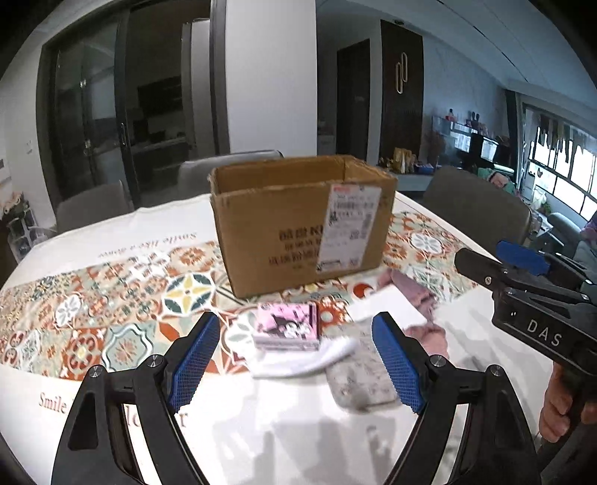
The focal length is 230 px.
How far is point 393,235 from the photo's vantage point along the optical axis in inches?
17.64

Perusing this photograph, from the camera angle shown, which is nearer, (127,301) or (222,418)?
(222,418)

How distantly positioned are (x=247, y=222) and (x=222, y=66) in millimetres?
1409

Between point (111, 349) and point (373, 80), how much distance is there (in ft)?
10.270

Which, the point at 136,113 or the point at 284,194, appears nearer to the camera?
the point at 284,194

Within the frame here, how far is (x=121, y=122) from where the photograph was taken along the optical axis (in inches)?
40.36

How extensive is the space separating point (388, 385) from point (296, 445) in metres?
0.103

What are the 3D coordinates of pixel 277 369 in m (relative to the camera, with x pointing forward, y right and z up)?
(0.220, -0.020, -0.122)

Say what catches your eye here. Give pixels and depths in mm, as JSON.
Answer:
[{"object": "patterned tablecloth", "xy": [112, 299], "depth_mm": 297}, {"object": "white cloth", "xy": [299, 364], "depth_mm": 217}, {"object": "small pink packet", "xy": [287, 327], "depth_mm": 237}, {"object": "grey speckled cloth", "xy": [360, 377], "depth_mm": 185}]

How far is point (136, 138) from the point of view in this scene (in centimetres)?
262.8

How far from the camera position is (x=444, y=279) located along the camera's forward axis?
1.091 ft

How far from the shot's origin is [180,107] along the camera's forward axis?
8.507 feet

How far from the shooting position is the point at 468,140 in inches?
98.08

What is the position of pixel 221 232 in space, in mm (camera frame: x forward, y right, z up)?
(244, -82, 24)

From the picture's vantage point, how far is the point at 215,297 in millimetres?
313

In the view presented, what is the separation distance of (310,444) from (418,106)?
10.563 feet

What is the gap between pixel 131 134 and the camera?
256.3cm

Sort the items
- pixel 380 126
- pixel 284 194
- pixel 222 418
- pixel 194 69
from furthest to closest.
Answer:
pixel 380 126 → pixel 194 69 → pixel 284 194 → pixel 222 418
